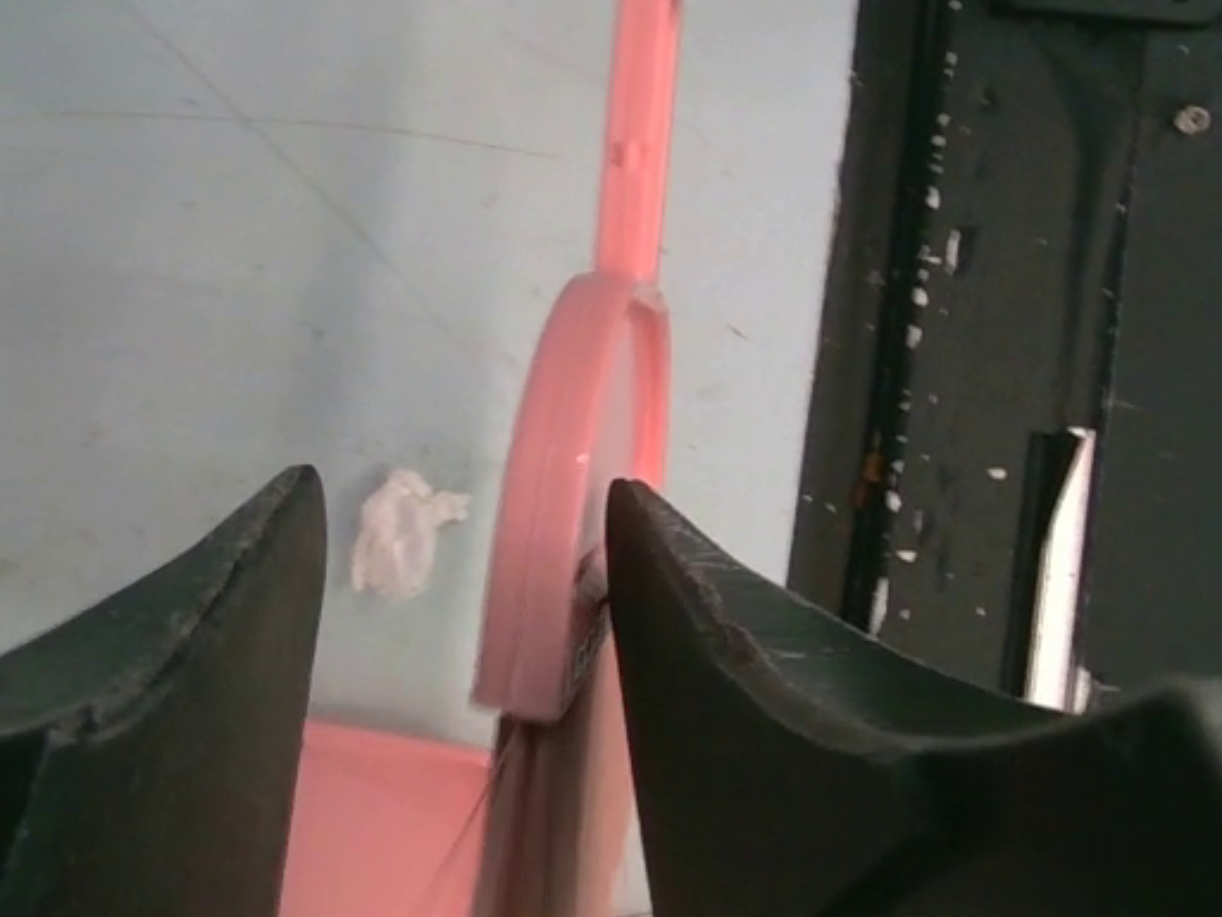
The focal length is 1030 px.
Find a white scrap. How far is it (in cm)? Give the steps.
Location: (406, 529)
Endpoints: (377, 595), (426, 482)
Apparent span = √((426 − 377)² + (595 − 482)²) = 123 px
Physical span ≈ 4.2 cm
Distance from the camera = focal length × physical span / apparent span = 1030 × 4.2 / 123 = 35.2 cm
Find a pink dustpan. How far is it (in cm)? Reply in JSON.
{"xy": [370, 830], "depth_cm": 33.8}
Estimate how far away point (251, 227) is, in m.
0.37
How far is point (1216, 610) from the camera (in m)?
0.31
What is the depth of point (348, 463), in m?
0.35
